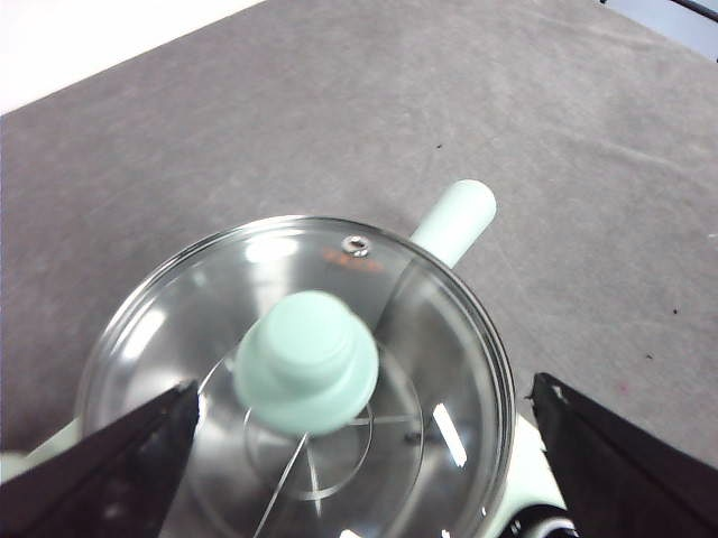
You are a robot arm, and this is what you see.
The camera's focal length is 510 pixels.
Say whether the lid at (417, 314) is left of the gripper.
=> No.
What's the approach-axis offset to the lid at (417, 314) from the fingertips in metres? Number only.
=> 0.100
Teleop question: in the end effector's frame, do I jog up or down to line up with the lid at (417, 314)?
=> down
